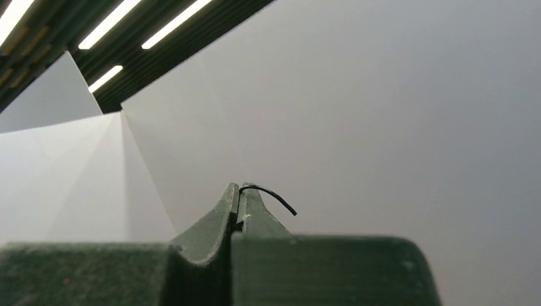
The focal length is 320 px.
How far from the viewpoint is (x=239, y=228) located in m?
0.092

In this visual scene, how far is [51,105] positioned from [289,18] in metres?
1.015

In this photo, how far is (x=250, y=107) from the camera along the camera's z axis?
888 mm

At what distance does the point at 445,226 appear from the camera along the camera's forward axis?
73.4 centimetres

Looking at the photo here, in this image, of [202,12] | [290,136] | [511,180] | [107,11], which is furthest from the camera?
[202,12]

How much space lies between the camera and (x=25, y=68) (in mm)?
3056

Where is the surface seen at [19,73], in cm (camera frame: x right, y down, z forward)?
(-256.1, -81.2, 309.0)

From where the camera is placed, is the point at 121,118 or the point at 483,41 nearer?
the point at 483,41

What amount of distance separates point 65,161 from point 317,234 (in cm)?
75.1

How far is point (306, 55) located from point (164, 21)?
10.838 feet

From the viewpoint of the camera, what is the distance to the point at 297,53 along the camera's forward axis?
0.790 meters

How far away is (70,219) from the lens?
85.6 cm

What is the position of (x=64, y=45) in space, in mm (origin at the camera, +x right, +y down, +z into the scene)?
(-2024, -1056, 3003)

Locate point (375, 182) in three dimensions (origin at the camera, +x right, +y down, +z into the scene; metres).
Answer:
(0.254, 0.071, 0.781)

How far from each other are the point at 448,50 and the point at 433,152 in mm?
213

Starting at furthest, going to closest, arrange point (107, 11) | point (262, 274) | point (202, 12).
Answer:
point (202, 12) > point (107, 11) > point (262, 274)

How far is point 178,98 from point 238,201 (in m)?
0.944

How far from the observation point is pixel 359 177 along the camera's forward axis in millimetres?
795

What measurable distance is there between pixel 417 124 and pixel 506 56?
0.641ft

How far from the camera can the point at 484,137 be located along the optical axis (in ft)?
2.153

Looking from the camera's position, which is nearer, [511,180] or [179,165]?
[511,180]

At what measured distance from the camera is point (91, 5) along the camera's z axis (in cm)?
269.7

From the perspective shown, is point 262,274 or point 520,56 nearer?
point 262,274
